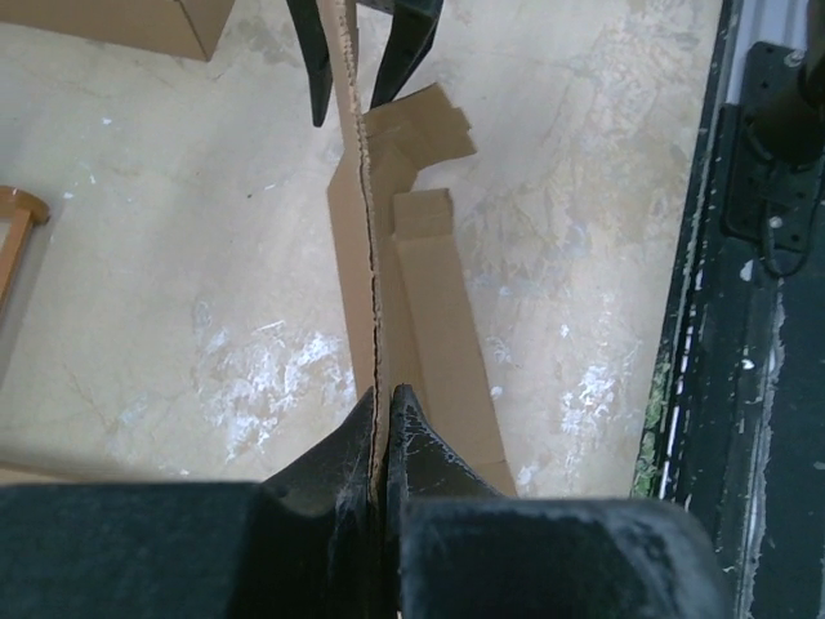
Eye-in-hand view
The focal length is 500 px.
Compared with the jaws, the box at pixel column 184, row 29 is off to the left.
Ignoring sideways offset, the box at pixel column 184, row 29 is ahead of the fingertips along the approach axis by 0.357 m.
